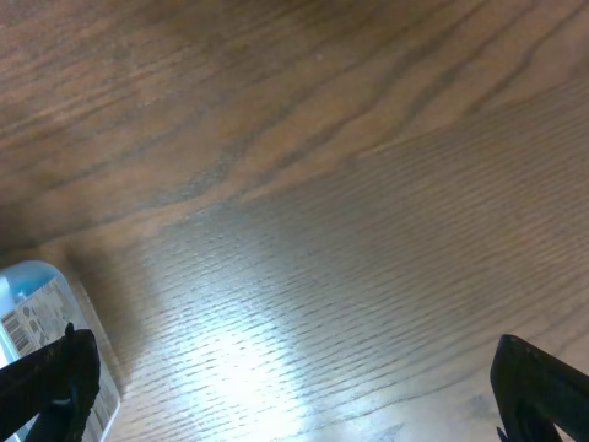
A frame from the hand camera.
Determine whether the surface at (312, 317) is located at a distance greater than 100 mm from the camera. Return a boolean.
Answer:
true
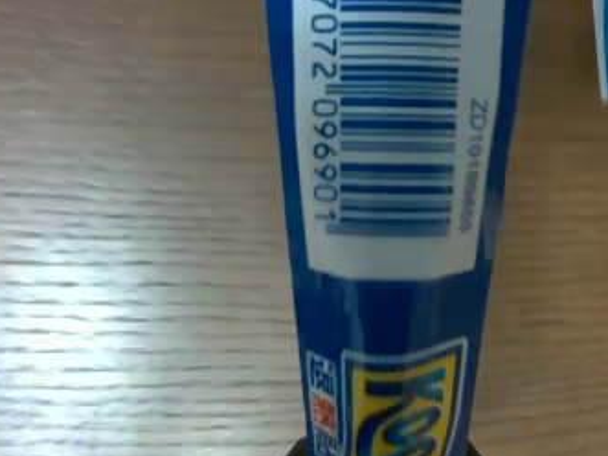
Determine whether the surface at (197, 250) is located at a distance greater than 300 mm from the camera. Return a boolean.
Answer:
false
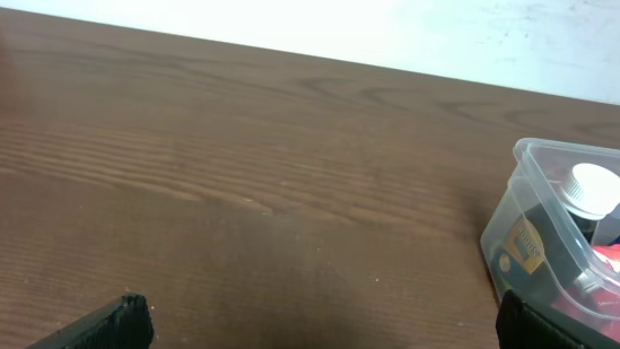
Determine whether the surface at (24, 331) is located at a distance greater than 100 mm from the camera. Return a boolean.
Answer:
true
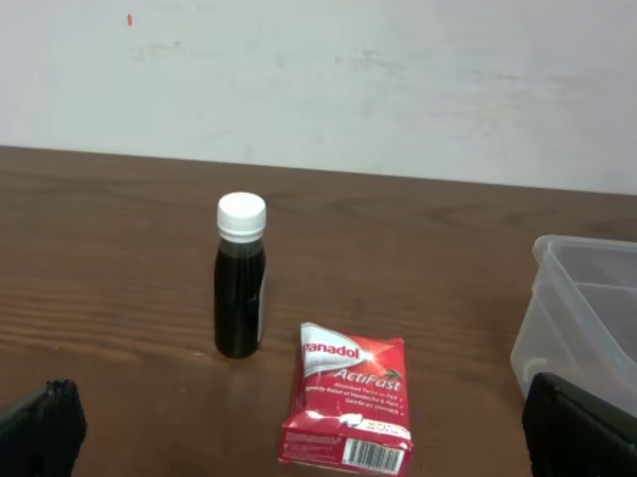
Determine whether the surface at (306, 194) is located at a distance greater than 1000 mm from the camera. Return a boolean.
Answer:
false
